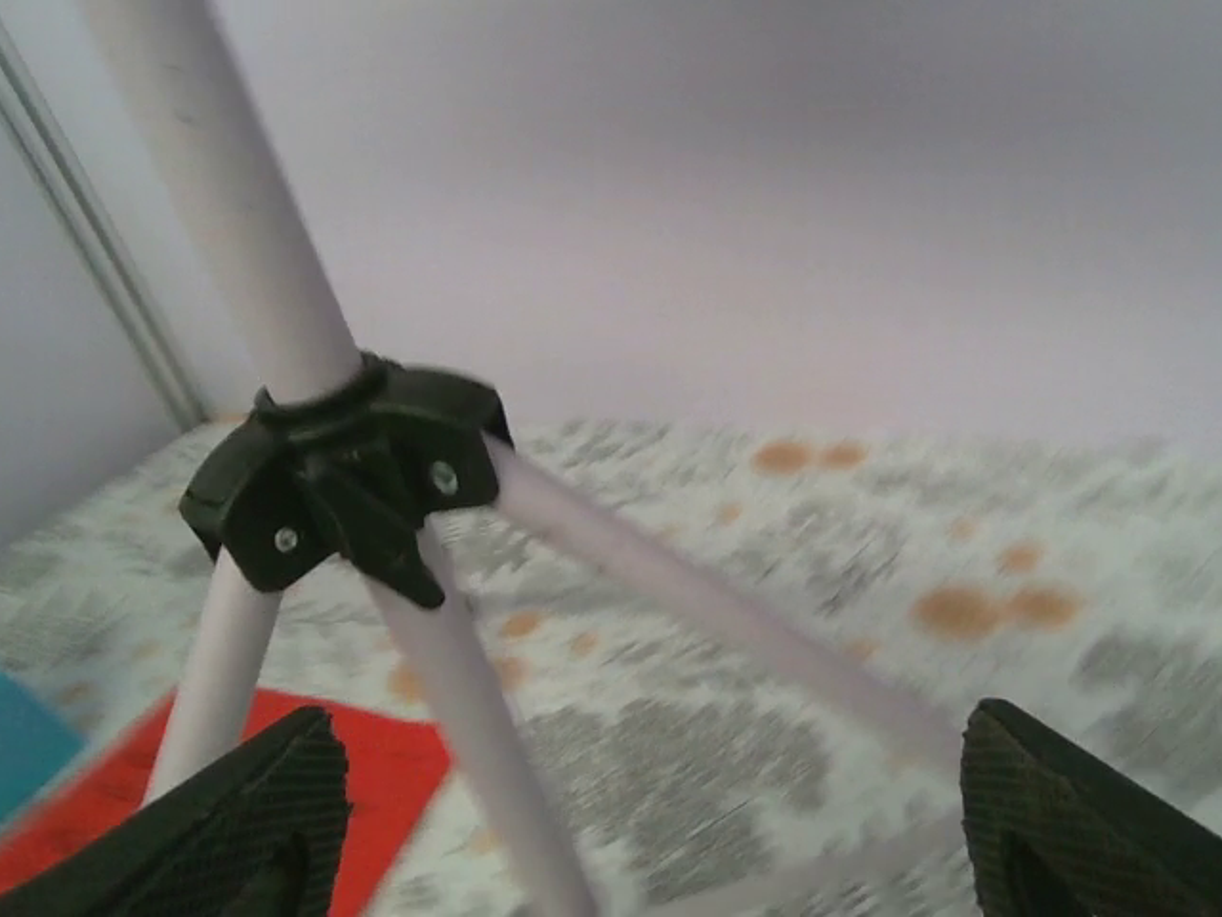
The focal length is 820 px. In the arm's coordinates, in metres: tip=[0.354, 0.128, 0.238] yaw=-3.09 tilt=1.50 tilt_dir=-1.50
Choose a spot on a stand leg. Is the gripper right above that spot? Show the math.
Stand leg: at (237, 616)
Where the gripper would land: below the picture
Error right in the picture ~ -0.083 m
Error up in the picture ~ 0.049 m
Picture right, in the arm's axes = (cos(yaw), sin(yaw)) = (cos(-3.09), sin(-3.09)) = (-0.999, -0.052)
Picture up, in the arm's axes = (-sin(yaw), cos(yaw)) = (0.052, -0.999)
Move = error right * picture right + error up * picture up = -0.083 * (-0.999, -0.052) + 0.049 * (0.052, -0.999) = (0.085, -0.045) m
Target = tip + move = (0.354, 0.128) + (0.085, -0.045) = (0.439, 0.083) m
Length of the move = sqrt(0.085**2 + (-0.045)**2) = 0.096 m
Lined up (within 0.02 m)? 0.096 >= 0.02, so no
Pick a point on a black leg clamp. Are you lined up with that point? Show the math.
Black leg clamp: at (321, 486)
Where the gripper would land: below the picture
Error right in the picture ~ -0.058 m
Error up in the picture ~ 0.055 m
Picture right, in the arm's axes = (cos(yaw), sin(yaw)) = (cos(-3.09), sin(-3.09)) = (-0.999, -0.052)
Picture up, in the arm's axes = (-sin(yaw), cos(yaw)) = (0.052, -0.999)
Move = error right * picture right + error up * picture up = -0.058 * (-0.999, -0.052) + 0.055 * (0.052, -0.999) = (0.061, -0.052) m
Target = tip + move = (0.354, 0.128) + (0.061, -0.052) = (0.415, 0.076) m
Length of the move = sqrt(0.061**2 + (-0.052)**2) = 0.080 m
Lined up (within 0.02 m)? 0.080 >= 0.02, so no
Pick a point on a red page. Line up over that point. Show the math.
Red page: at (394, 746)
Where the gripper would land: below the picture
Error right in the picture ~ -0.180 m
Error up in the picture ~ 0.218 m
Picture right, in the arm's axes = (cos(yaw), sin(yaw)) = (cos(-3.09), sin(-3.09)) = (-0.999, -0.052)
Picture up, in the arm's axes = (-sin(yaw), cos(yaw)) = (0.052, -0.999)
Move = error right * picture right + error up * picture up = -0.180 * (-0.999, -0.052) + 0.218 * (0.052, -0.999) = (0.191, -0.208) m
Target = tip + move = (0.354, 0.128) + (0.191, -0.208) = (0.545, -0.080) m
Length of the move = sqrt(0.191**2 + (-0.208)**2) = 0.282 m
Lined up already (within 0.02 m)? 0.282 >= 0.02, so no
